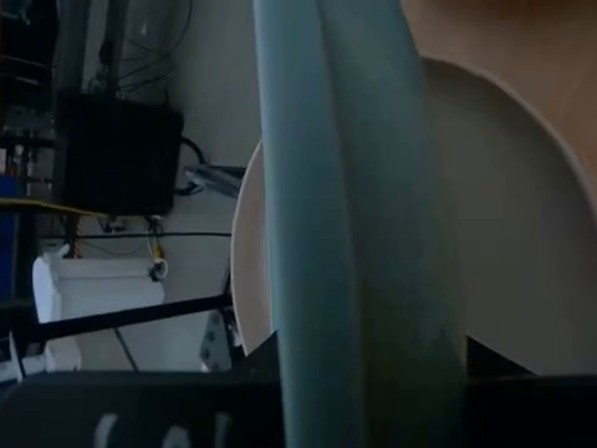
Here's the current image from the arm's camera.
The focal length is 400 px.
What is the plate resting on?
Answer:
A brownish, wood-like surface
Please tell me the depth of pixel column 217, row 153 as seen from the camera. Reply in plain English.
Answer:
Approximately 1.91m.
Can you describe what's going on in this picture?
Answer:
A long, pale blue-green object fills the middle of the view, right in front of the camera, with a plate on a brownish surface behind it. Off to the left is a dim, cluttered area with cables, dark equipment and some white items. The dark edge of what looks like a gripper shows along the bottom.
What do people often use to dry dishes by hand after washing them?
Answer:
A dish towel
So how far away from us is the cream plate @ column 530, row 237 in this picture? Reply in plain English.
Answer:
Looks like 0.12m.
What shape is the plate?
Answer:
Round
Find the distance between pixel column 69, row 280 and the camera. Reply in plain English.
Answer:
About 2.17m.
